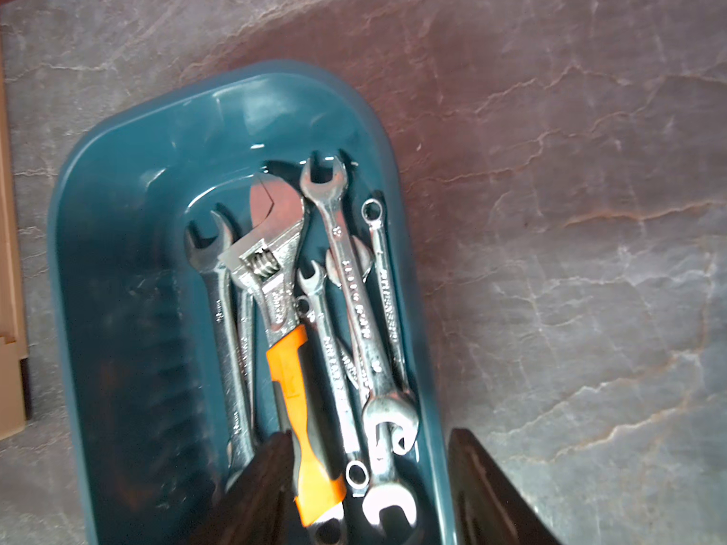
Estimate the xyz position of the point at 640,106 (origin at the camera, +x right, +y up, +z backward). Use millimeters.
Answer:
(129, 72, -146)

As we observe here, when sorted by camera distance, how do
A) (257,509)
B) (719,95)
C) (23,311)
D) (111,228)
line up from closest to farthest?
(257,509), (719,95), (111,228), (23,311)

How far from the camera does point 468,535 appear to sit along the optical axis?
8.4cm

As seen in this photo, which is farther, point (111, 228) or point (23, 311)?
point (23, 311)

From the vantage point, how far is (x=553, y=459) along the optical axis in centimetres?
16.0

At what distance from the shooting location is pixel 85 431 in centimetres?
16.0

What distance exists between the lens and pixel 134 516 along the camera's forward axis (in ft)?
0.561

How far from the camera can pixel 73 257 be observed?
162 mm

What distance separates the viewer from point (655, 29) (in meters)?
0.143

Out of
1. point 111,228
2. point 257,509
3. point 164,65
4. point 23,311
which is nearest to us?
point 257,509

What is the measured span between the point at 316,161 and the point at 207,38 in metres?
0.112

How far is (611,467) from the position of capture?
0.505ft

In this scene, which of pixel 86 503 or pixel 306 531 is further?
pixel 306 531

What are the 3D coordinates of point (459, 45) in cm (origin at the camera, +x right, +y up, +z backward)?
(5.0, 11.0, -16.5)

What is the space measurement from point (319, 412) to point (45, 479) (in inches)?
9.62

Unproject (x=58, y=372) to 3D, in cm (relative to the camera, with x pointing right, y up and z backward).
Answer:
(-22.9, -7.0, -24.2)

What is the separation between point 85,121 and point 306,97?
20.5cm

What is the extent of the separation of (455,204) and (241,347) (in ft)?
0.496

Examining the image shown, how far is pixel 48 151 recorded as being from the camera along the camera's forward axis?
240mm

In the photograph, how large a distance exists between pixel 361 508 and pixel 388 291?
117 mm

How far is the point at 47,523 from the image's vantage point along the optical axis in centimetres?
25.0

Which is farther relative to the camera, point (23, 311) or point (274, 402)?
point (23, 311)

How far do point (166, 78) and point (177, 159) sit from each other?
81mm
